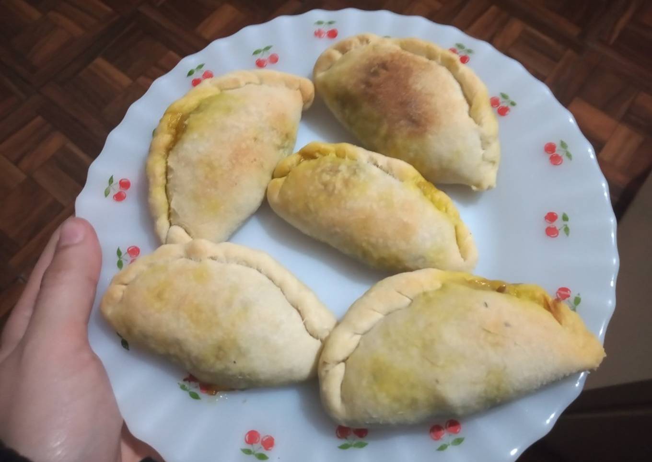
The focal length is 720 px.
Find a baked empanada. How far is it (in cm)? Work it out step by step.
Location: (448, 347)
Edge pixels: (319, 367), (585, 328)
Apparent size = sqrt((585 - 319)^2 + (367 - 328)^2) = 269 px
True size ≈ 12.5 cm
Depth = focal length * true size / apparent size = 720 * 12.5 / 269 = 33.5 cm
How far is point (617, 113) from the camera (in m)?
0.462
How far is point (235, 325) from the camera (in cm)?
34.6
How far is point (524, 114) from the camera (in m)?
0.408
